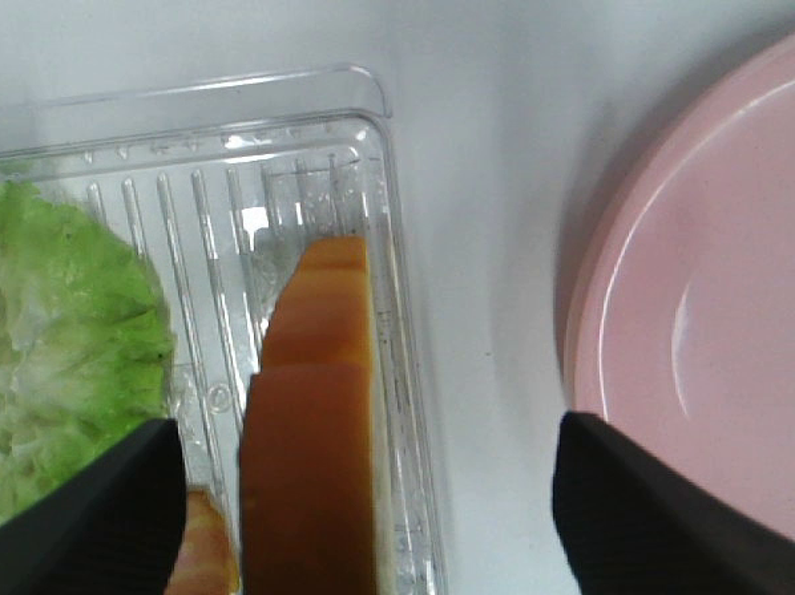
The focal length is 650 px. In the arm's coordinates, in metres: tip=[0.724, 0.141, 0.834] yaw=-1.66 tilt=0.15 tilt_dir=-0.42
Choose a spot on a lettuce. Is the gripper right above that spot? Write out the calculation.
Lettuce: at (57, 335)
Where the gripper would land: (366, 461)
Offset right in the picture ≈ -0.091 m
Offset up in the picture ≈ -0.005 m, after correcting for the viewing angle (in raw pixels, the point is above the landing spot)
Picture right, in the arm's axes = (cos(yaw), sin(yaw)) = (cos(-1.66), sin(-1.66)) = (-0.089, -0.996)
Picture up, in the arm's axes = (-sin(yaw), cos(yaw)) = (0.996, -0.089)
Move = offset right × picture right + offset up × picture up = -0.091 × (-0.089, -0.996) + (-0.005) × (0.996, -0.089) = (0.003, 0.091) m
Target = tip + move = (0.724, 0.141) + (0.003, 0.091) = (0.727, 0.232) m
Length of the move = √(0.003² + 0.091²) = 0.091 m
Lined up (within 0.02 m)? 0.091 ≥ 0.02, so no
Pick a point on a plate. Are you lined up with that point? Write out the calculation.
Plate: at (681, 348)
Where the gripper would land: (366, 461)
Offset right in the picture ≈ 0.112 m
Offset up in the picture ≈ -0.008 m, after correcting for the viewing angle (in raw pixels, the point is above the landing spot)
Picture right, in the arm's axes = (cos(yaw), sin(yaw)) = (cos(-1.66), sin(-1.66)) = (-0.089, -0.996)
Picture up, in the arm's axes = (-sin(yaw), cos(yaw)) = (0.996, -0.089)
Move = offset right × picture right + offset up × picture up = 0.112 × (-0.089, -0.996) + (-0.008) × (0.996, -0.089) = (-0.018, -0.111) m
Target = tip + move = (0.724, 0.141) + (-0.018, -0.111) = (0.706, 0.030) m
Length of the move = √((-0.018)² + (-0.111)²) = 0.112 m
Lined up (within 0.02 m)? 0.112 ≥ 0.02, so no
